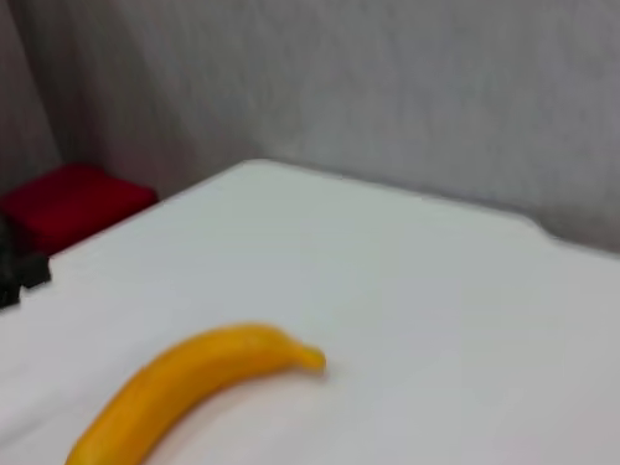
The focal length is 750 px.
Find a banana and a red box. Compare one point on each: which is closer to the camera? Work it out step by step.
Banana: pixel (221, 357), depth ~ 51.4 cm
Red box: pixel (70, 203), depth ~ 134.3 cm
Compare the depths: 51.4 < 134.3
Closer: banana
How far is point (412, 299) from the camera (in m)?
0.576
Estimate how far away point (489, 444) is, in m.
0.427
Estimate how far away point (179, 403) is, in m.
0.498
